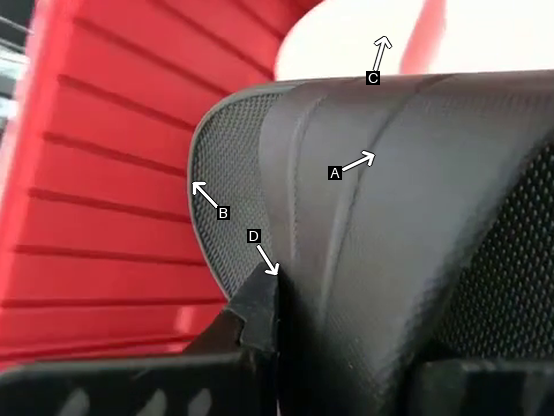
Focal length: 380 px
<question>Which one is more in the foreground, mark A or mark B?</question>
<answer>mark A</answer>
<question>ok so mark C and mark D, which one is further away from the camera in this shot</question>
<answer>mark C</answer>
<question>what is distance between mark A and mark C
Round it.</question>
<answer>about 0.19 m</answer>
